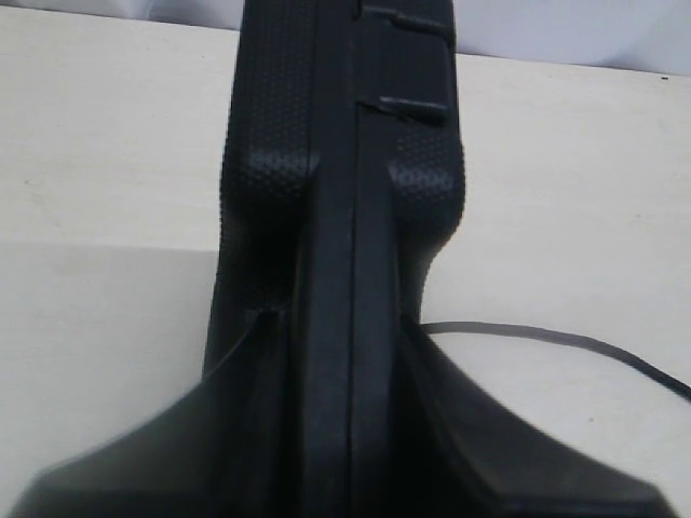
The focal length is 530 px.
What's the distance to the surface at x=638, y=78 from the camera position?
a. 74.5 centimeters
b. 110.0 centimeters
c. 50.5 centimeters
c

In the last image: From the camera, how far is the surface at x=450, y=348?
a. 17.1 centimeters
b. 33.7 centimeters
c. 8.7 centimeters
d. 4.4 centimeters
b

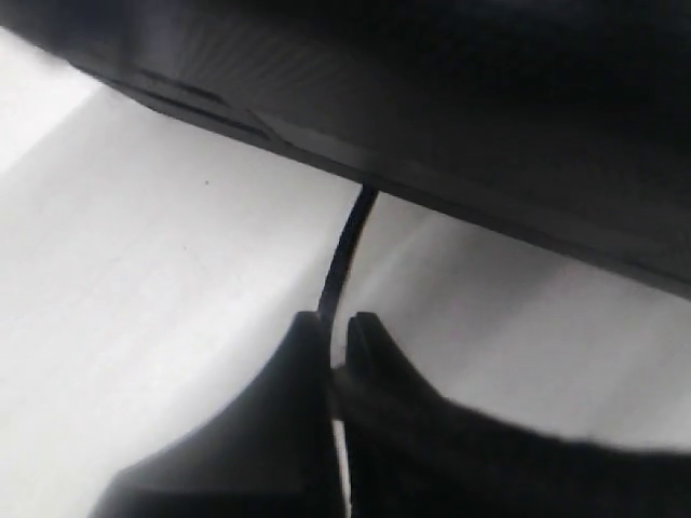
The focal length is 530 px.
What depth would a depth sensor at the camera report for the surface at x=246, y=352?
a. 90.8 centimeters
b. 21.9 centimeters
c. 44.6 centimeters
b

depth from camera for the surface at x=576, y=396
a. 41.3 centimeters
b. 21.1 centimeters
b

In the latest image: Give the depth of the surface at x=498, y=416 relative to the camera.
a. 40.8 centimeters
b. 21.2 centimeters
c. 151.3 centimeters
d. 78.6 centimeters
b

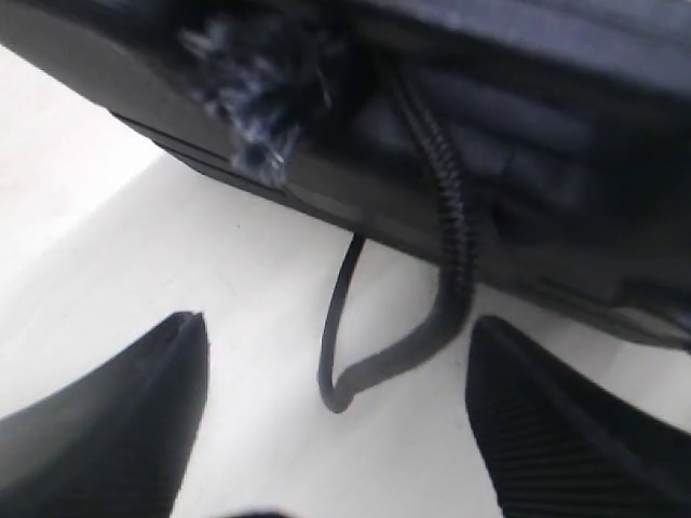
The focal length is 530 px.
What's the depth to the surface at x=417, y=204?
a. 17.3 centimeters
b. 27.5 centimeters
a

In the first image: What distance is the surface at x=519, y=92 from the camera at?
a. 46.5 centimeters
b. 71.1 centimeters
a

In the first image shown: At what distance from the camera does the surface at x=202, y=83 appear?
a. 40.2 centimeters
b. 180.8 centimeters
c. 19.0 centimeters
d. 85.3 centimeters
a

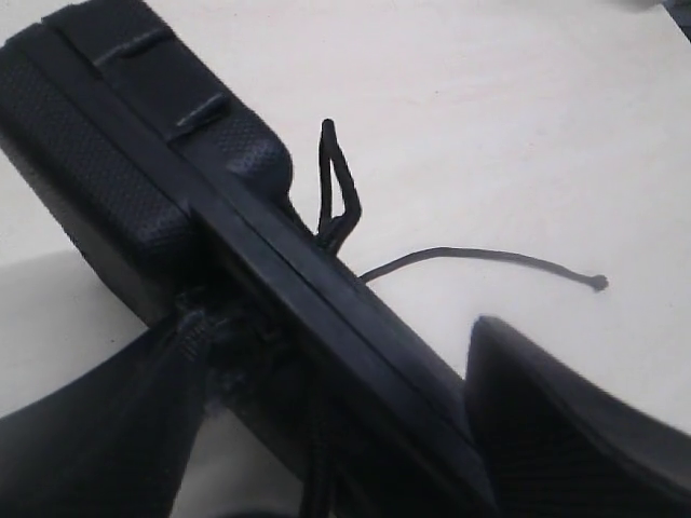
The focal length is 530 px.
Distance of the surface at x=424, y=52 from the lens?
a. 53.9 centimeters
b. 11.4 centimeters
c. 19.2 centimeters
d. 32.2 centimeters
a

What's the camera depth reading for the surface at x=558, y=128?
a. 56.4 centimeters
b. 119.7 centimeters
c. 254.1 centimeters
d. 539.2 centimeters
a

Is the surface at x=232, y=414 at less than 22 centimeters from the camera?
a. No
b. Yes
a

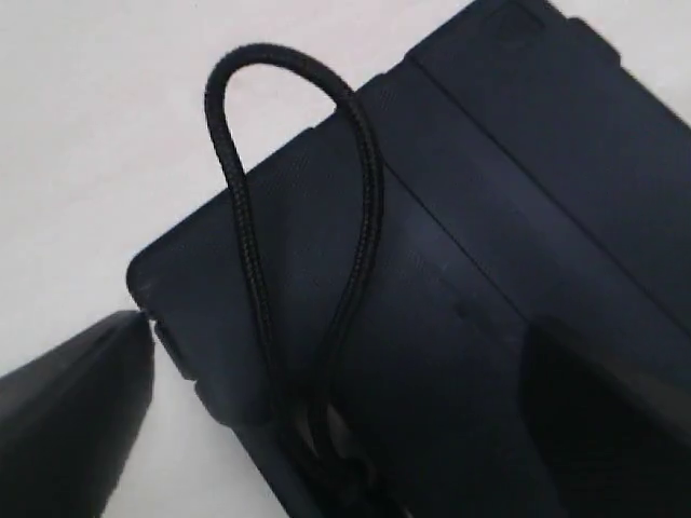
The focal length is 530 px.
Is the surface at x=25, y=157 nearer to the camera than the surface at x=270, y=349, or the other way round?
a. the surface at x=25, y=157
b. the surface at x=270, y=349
b

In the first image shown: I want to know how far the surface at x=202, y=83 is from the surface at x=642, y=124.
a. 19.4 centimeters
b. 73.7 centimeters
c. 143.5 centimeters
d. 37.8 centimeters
d

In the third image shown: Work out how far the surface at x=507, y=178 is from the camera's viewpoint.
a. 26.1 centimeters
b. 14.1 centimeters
b

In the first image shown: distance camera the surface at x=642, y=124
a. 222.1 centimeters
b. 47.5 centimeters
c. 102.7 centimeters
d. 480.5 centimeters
b

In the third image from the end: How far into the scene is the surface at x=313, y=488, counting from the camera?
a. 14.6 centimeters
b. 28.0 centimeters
b

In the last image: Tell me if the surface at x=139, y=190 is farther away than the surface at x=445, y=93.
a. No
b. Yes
b

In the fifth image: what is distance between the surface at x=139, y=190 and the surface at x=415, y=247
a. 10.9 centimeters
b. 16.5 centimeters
b

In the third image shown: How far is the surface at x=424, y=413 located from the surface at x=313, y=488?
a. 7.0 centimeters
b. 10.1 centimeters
a

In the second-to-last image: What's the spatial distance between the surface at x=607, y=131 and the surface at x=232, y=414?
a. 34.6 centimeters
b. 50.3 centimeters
b

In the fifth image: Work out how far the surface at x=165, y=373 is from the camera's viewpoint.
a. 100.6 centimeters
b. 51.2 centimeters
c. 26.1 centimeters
c

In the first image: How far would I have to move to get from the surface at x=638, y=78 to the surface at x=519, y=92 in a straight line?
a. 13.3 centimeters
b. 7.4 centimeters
a

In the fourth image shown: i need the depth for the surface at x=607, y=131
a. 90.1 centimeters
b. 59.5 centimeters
b

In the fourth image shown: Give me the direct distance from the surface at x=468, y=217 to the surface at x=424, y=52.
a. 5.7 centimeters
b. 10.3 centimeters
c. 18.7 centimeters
c

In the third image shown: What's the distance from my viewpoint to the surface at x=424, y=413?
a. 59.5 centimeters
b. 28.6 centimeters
b

